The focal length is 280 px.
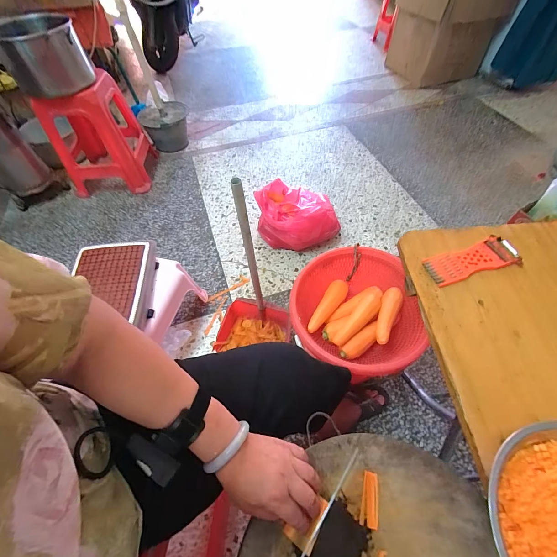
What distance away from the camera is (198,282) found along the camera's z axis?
1204 millimetres

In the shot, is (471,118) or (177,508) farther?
(471,118)

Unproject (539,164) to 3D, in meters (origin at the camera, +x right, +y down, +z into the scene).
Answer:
(1.396, -0.611, 1.497)

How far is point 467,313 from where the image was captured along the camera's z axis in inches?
18.06

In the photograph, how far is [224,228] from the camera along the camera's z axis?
139.7 centimetres

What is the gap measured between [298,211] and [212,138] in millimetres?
1079

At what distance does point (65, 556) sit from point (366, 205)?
59.18 inches

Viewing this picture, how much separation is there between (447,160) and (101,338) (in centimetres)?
189.1

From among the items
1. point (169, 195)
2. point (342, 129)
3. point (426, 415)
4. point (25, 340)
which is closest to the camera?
point (25, 340)

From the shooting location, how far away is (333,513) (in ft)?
1.23

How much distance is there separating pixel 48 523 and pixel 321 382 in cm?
42.0

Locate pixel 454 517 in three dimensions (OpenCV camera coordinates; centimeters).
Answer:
(23.0, 31.4, 36.8)

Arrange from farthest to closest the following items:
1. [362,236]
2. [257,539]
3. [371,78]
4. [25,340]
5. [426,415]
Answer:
[371,78] → [362,236] → [426,415] → [257,539] → [25,340]

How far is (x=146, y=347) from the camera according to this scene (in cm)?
33.6

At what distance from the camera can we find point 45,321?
0.23 meters

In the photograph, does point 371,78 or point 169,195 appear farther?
point 371,78

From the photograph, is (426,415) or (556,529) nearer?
(556,529)

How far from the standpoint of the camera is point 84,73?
1.12 meters

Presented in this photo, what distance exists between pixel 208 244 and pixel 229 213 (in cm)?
22.4

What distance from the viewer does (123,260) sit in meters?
0.92

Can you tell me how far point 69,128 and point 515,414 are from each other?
1986 mm

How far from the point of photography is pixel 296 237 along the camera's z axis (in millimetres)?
1175

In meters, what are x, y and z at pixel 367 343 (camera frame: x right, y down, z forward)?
(0.225, 0.165, 0.709)
